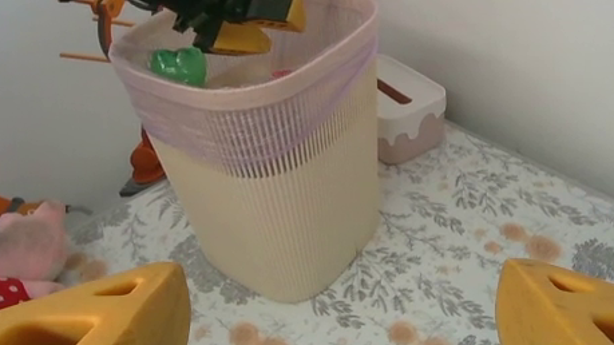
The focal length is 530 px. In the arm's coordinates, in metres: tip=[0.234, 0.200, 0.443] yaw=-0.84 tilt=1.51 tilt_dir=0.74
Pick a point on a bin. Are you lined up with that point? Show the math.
Bin: pixel (268, 159)
Going straight down, the gripper lands: below the picture
Gap right in the picture ≈ -0.087 m
Gap up in the picture ≈ 0.327 m
Picture right, in the arm's axes = (cos(yaw), sin(yaw)) = (cos(-0.84), sin(-0.84)) = (0.667, -0.745)
Picture up, in the arm's axes = (-sin(yaw), cos(yaw)) = (0.745, 0.667)
Move = gap right · picture right + gap up · picture up = -0.087 · (0.667, -0.745) + 0.327 · (0.745, 0.667) = (0.186, 0.283) m
New position = tip + move = (0.234, 0.200) + (0.186, 0.283) = (0.420, 0.483) m
Length of the move = √(0.186² + 0.283²) = 0.339 m
Lined up (within 0.02 m)? 0.339 ≥ 0.02, so no
